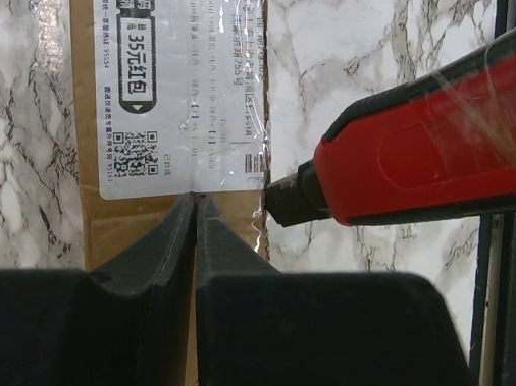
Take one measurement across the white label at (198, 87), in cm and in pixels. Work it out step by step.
Physical span ≈ 6.2 cm
Edge pixels: (97, 90), (263, 86)
Span in the image = √((263 − 97)² + (90 − 86)²) = 166 px
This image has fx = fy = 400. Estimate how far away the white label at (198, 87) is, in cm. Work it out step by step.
Distance from the camera = focal length × physical span / span in the image = 400 × 6.2 / 166 = 14.9 cm
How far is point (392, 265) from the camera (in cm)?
27.3
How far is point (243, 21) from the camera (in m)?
0.151
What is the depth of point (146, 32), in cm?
14.0
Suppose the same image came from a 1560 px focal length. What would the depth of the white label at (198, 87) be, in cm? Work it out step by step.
Distance from the camera = focal length × physical span / span in the image = 1560 × 6.2 / 166 = 58.3 cm
